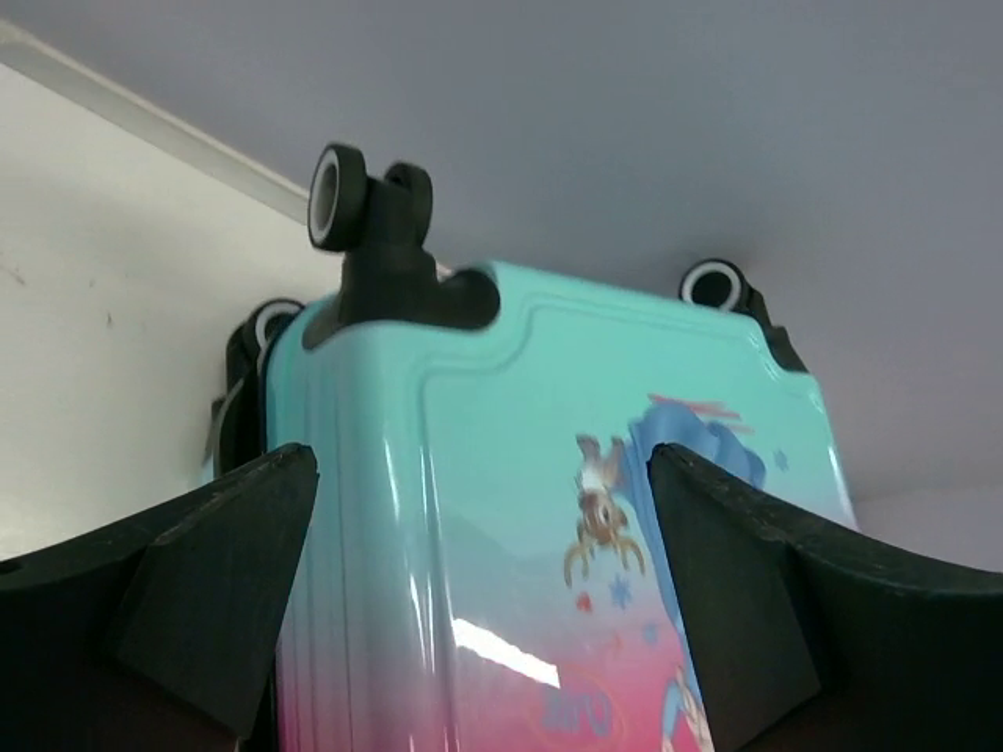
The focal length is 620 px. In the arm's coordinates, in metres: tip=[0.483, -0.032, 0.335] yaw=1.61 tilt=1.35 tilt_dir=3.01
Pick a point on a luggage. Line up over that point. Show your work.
Luggage: at (502, 517)
Where the gripper would land: (328, 513)
Offset right in the image ~ 0.075 m
Offset up in the image ~ 0.006 m
Image right, in the arm's axes = (cos(yaw), sin(yaw)) = (cos(1.61), sin(1.61)) = (-0.039, 0.999)
Image up, in the arm's axes = (-sin(yaw), cos(yaw)) = (-0.999, -0.039)
Move = offset right * image right + offset up * image up = 0.075 * (-0.039, 0.999) + 0.006 * (-0.999, -0.039) = (-0.009, 0.075) m
New position = tip + move = (0.483, -0.032) + (-0.009, 0.075) = (0.474, 0.043) m
Length of the move = sqrt((-0.009)**2 + 0.075**2) = 0.076 m
Lined up before the move (within 0.02 m)? 0.076 >= 0.02, so no
